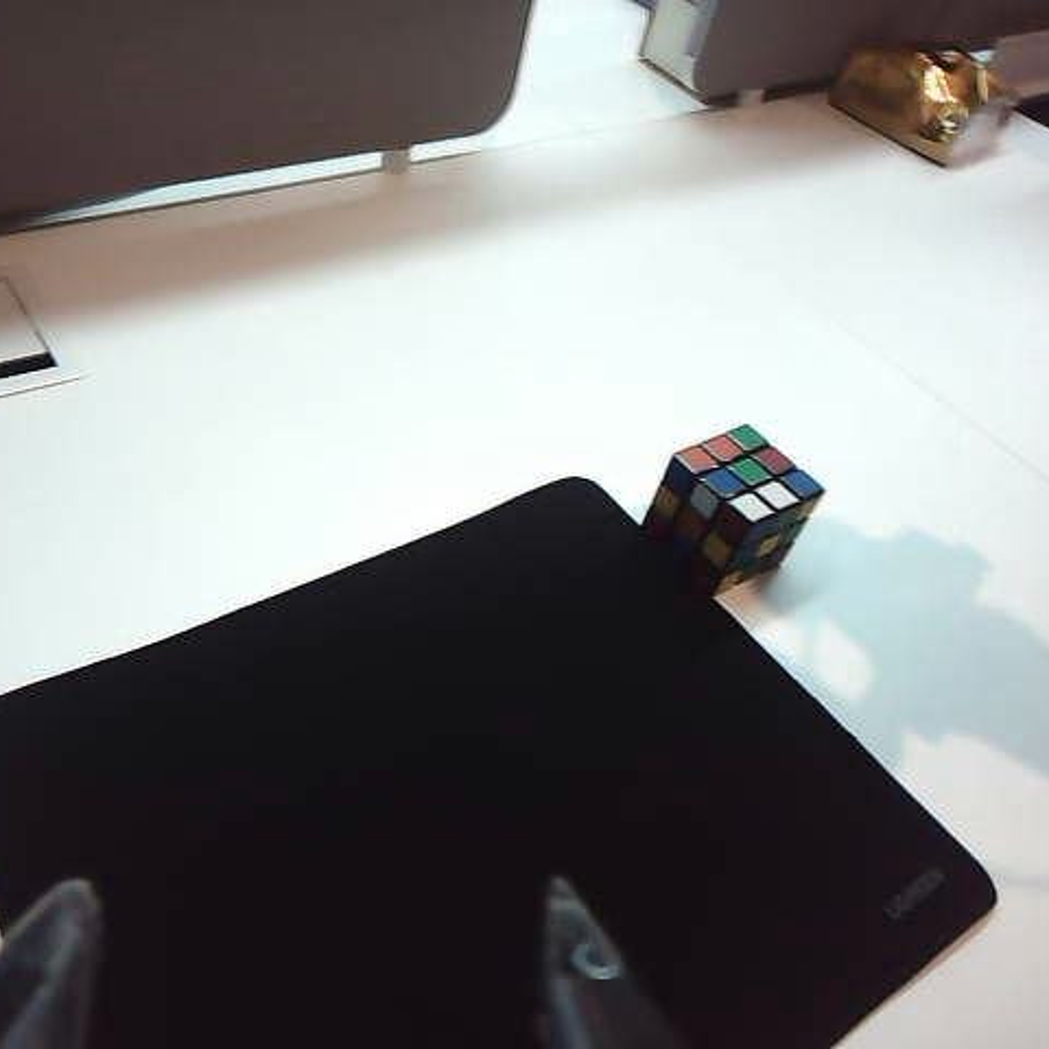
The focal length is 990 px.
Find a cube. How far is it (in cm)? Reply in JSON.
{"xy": [731, 508], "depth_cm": 49.1}
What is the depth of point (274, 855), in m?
0.394
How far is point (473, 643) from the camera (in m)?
0.479
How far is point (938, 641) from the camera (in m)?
0.527
